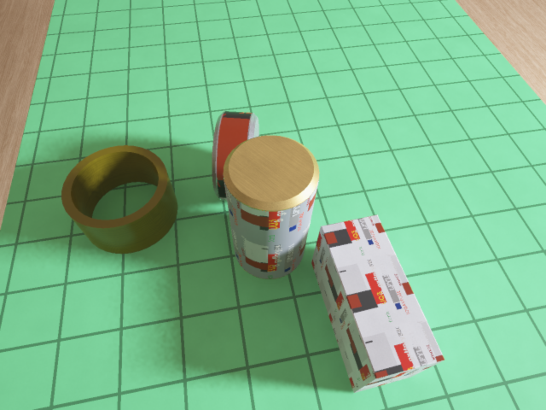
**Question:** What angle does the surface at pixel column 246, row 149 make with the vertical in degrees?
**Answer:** 90 degrees.

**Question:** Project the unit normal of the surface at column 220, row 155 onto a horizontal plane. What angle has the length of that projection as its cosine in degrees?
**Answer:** 51 degrees.

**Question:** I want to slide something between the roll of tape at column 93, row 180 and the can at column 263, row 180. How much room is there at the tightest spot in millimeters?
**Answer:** 65 millimetres.

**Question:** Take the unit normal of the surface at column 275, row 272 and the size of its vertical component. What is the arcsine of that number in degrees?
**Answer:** 0 degrees.

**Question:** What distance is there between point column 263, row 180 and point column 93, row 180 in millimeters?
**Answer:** 204 millimetres.

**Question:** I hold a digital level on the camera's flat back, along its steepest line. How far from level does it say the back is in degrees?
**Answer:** 33 degrees.

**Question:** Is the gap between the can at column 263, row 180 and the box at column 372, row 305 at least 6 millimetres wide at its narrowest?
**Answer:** Yes.

